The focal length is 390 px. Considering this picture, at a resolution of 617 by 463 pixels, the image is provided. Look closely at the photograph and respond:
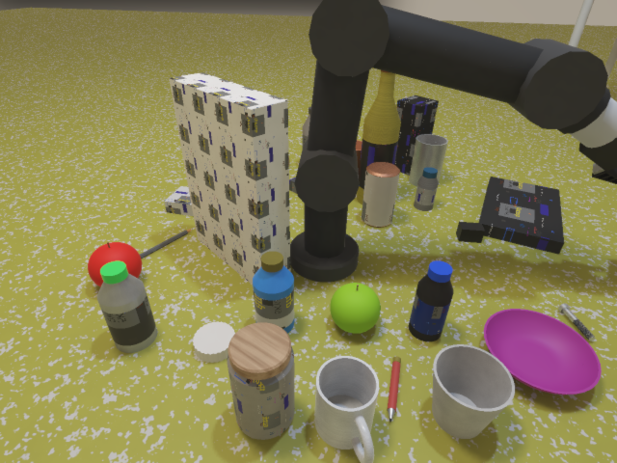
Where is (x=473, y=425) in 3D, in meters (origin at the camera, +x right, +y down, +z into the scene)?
(0.179, 0.210, 0.418)

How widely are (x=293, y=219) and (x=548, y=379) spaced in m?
0.523

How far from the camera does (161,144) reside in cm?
117.9

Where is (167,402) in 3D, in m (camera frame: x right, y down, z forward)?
(-0.174, 0.211, 0.478)

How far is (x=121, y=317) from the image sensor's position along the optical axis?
0.501m

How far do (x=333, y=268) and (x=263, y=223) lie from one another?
0.152 m

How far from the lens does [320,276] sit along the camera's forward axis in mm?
654

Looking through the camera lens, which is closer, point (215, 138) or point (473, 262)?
point (215, 138)

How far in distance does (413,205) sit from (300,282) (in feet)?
1.206

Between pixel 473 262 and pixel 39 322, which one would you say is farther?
pixel 473 262

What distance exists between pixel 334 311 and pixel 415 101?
2.066ft

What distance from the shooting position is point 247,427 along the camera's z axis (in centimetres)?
42.9

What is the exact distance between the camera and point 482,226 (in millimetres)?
767

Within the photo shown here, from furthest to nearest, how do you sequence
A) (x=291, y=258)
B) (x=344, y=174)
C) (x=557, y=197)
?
1. (x=557, y=197)
2. (x=291, y=258)
3. (x=344, y=174)

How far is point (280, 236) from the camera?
1.988 ft

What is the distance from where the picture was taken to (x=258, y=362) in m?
0.381

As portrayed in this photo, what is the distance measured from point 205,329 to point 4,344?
11.17 inches

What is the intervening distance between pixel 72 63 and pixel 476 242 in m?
2.353

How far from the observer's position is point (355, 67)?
47.7 centimetres

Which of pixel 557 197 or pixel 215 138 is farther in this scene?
pixel 557 197

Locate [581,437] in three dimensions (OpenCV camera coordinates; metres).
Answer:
(0.316, 0.238, 0.449)

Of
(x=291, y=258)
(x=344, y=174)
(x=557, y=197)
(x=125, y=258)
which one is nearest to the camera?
(x=344, y=174)

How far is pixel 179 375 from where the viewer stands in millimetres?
509
